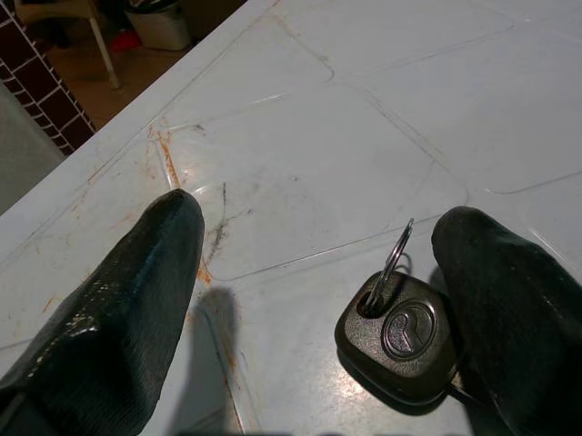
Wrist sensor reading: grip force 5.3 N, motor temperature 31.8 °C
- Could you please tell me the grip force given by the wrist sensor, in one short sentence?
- The grip force reading is 5.3 N.
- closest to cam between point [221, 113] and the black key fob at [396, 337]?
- the black key fob at [396, 337]
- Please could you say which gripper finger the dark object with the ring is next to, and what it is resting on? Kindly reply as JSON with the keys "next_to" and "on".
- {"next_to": "right gripper finger", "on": "white surface"}
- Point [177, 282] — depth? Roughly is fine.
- around 0.08 metres
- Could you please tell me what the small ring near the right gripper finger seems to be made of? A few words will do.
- Shiny, silvery metal
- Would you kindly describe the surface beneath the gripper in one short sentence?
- It is a smooth, whitish surface with thin lines, scuffs and some orange-brown marks.
